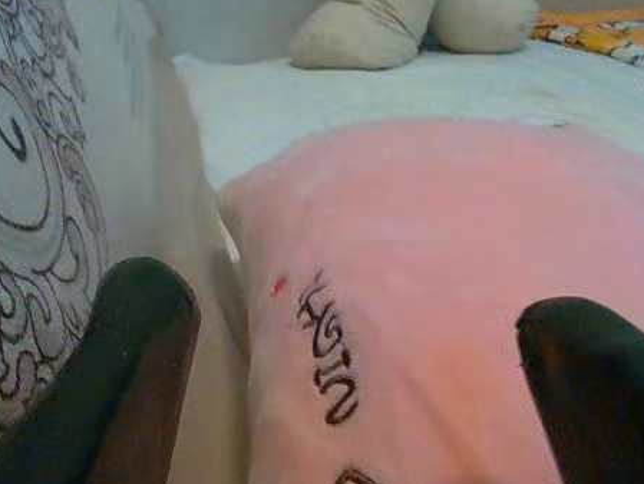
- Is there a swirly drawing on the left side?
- Yes, there are dark swirling lines on the pale surface at the left.
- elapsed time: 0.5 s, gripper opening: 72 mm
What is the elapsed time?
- 0.5 s
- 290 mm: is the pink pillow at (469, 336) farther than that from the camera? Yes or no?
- No
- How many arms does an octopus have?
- Eight
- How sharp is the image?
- Somewhat soft and grainy
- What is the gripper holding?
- The gripper doesn't appear to be holding anything, as nothing is gripped between its open fingers.
